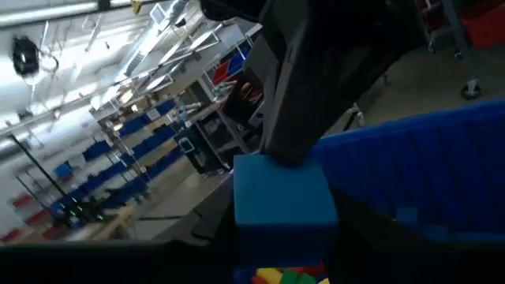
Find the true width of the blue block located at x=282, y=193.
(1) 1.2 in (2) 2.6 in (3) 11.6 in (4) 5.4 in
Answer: 1
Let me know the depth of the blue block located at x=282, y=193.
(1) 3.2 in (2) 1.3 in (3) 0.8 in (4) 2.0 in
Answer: 1
